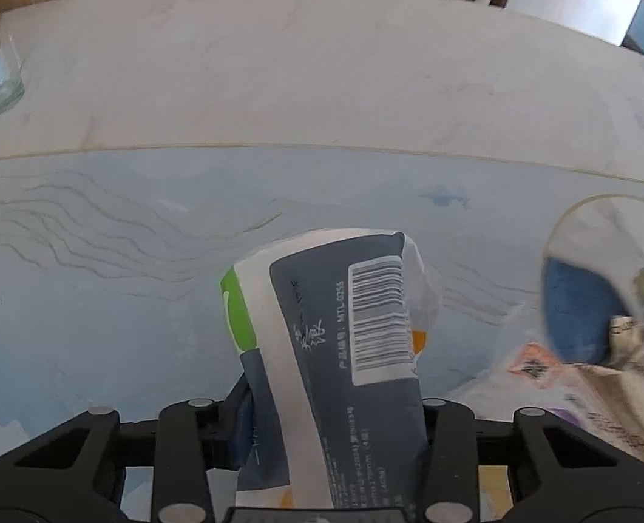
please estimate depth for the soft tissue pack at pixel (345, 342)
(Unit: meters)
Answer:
Approx. 0.099 m
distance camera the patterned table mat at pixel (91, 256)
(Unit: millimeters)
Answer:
Approx. 237 mm
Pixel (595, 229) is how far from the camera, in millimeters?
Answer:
Approx. 281 mm
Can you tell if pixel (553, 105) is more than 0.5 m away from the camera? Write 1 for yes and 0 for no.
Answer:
0
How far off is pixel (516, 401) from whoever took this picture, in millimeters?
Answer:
Approx. 160 mm
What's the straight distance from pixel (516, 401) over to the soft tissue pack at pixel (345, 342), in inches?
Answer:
Approx. 4.0 in
